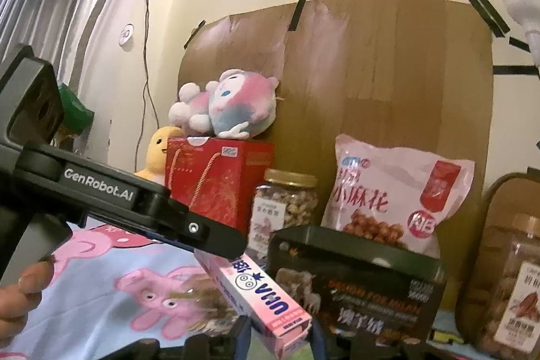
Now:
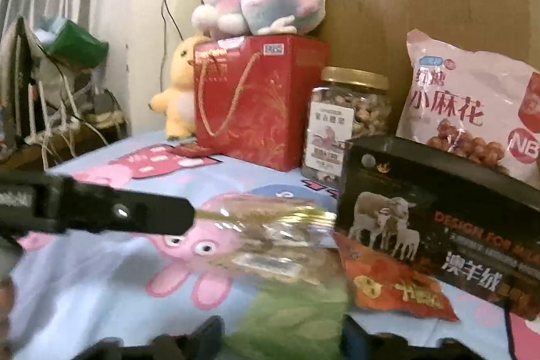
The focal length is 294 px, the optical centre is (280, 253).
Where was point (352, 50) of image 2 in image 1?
[293, 150]
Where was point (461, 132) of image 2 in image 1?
[368, 218]
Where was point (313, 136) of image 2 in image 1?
[254, 224]
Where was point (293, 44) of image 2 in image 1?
[245, 148]
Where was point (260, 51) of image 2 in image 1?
[219, 152]
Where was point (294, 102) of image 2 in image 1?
[242, 195]
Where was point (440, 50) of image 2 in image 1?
[360, 151]
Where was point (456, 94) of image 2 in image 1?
[368, 188]
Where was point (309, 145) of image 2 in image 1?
[251, 231]
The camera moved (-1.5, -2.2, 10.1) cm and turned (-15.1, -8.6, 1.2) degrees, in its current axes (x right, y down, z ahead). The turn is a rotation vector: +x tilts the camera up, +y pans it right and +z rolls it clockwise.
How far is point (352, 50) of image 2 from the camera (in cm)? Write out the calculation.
Same point in image 1: (293, 150)
Lens distortion: too large to triangulate
Estimated depth ≈ 36.4 cm
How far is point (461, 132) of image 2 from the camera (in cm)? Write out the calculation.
Same point in image 1: (368, 218)
Lens distortion: too large to triangulate
Estimated depth ≈ 26.0 cm
